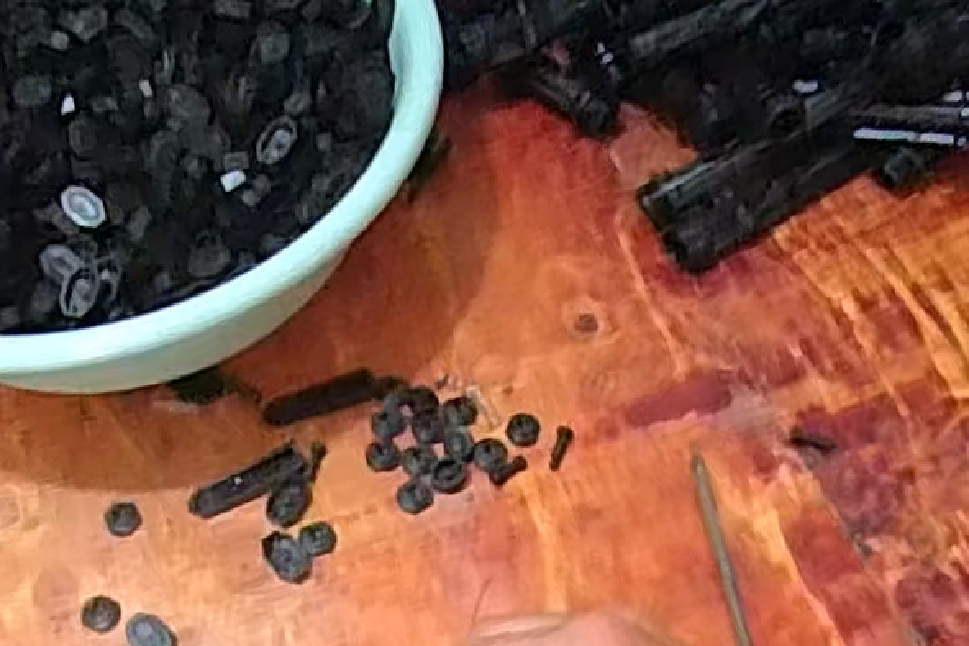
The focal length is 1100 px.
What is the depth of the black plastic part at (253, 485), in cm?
46.7
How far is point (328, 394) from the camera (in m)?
0.487
